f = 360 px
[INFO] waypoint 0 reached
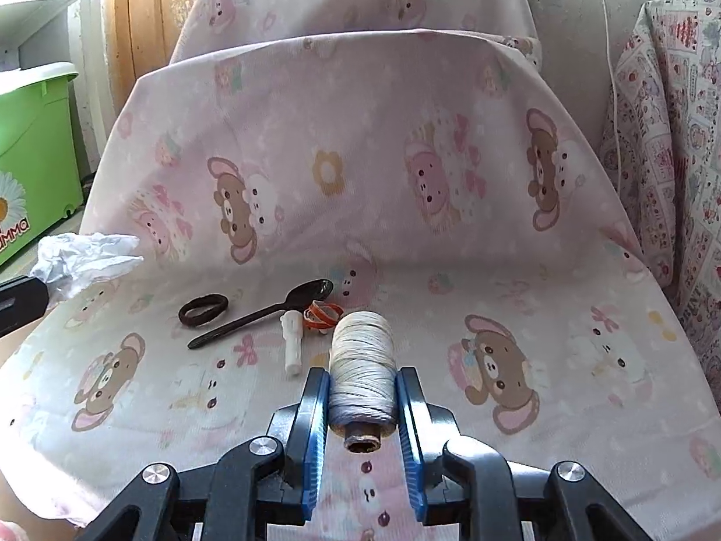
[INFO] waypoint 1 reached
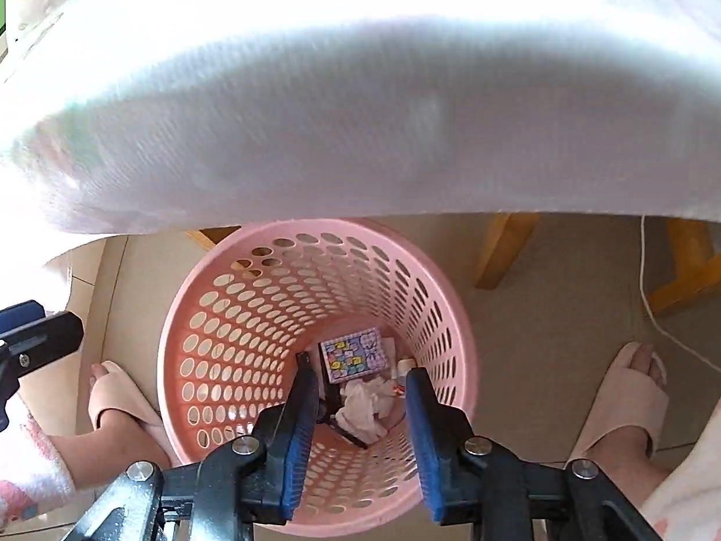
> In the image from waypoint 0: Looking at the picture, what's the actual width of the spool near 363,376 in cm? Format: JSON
{"result_cm": 2.1}
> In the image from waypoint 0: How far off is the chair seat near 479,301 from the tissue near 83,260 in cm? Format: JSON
{"result_cm": 26.2}
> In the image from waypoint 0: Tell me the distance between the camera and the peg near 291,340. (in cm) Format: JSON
{"result_cm": 22.9}
